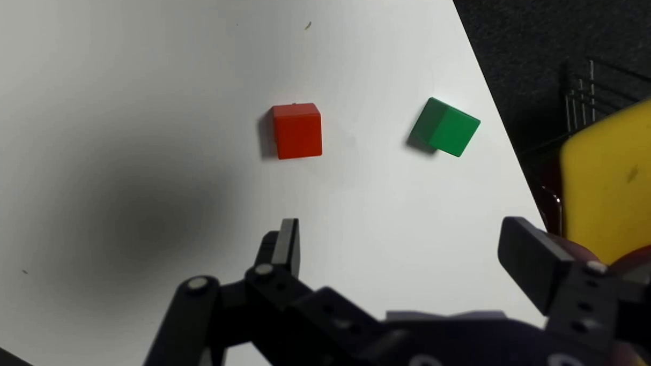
I need to know if point 289,199 is closer than 28 cm to the camera. True or false?
False.
How far is point 398,112 from where the picture was taken, in cm? Just the number.
46.5
What's the depth to point 6,59, in cm? Just the number.
36.9
Depth order question: does point 601,127 come after point 142,89 going away from the camera? True or false?
True.
Give the depth of point 484,9 relative to the camera. Use cm. Just the number.
116.6
